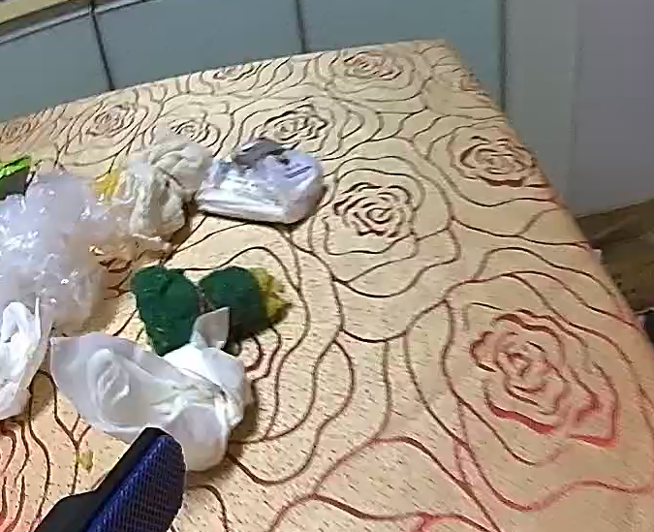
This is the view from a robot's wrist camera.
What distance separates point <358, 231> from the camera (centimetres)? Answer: About 34.2 centimetres.
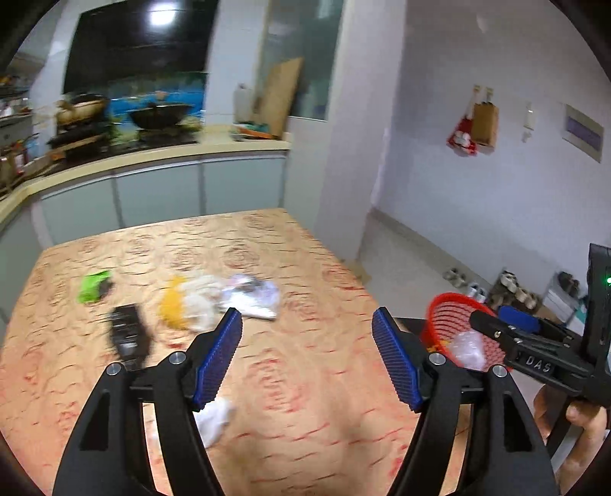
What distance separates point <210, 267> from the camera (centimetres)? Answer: About 36.1 centimetres.
